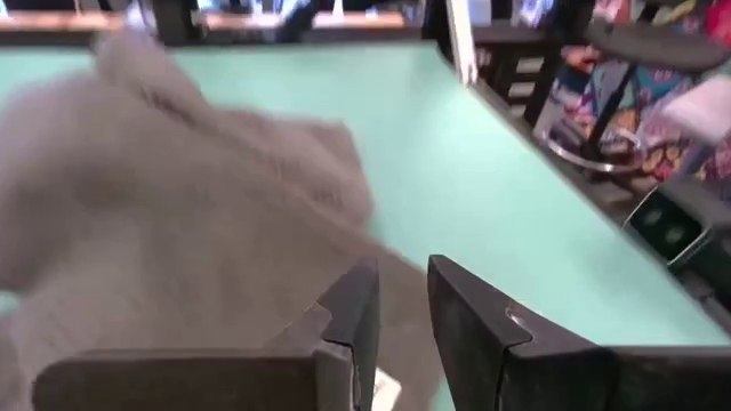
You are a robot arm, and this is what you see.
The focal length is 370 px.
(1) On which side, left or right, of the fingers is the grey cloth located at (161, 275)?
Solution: Left, judging by the image.
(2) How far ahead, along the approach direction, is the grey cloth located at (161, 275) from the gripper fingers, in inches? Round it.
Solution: 3 in forward.
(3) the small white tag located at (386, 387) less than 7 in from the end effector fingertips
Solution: Yes.
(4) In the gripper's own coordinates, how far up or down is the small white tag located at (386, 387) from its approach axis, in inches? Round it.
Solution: It's 4 in down.
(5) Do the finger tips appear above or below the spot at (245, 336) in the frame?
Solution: In the frame, the finger tips are above the spot at (245, 336).
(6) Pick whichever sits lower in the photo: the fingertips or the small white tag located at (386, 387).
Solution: In the photo, the small white tag located at (386, 387) appears lower than the fingertips.
